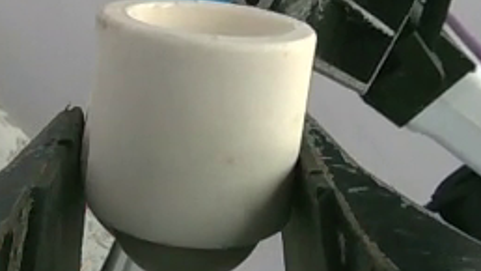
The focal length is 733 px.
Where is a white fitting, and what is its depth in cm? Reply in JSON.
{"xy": [202, 114], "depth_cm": 10.1}
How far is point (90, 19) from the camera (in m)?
0.848
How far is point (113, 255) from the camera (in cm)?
81.7
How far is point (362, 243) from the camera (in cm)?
8.0
